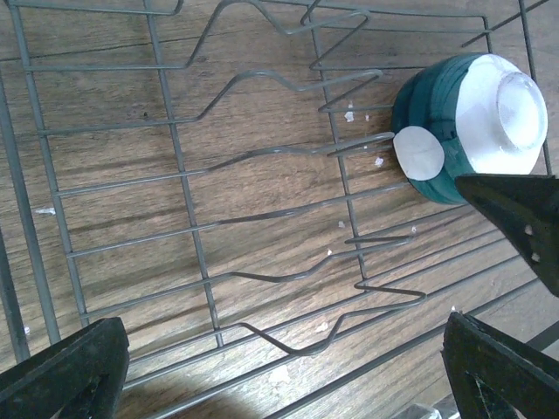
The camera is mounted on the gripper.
Say the depth of the surface at (x=493, y=128). Use cm. Roughly is fine. Reply in plain English. 22 cm or so.
Depth estimate for the surface at (x=398, y=26), please. Use cm. Roughly is fine. Reply in plain English. Estimated at 30 cm.
Give me the depth of the surface at (x=394, y=379). Use cm. Roughly is fine. Reply in plain English. Estimated at 27 cm.
Which is nearer to the camera, would you say: the surface at (x=217, y=117) or the surface at (x=84, y=190)? Reply in plain English. Should be the surface at (x=84, y=190).
is the surface at (x=310, y=380) nearer to camera compared to the surface at (x=72, y=138) No.
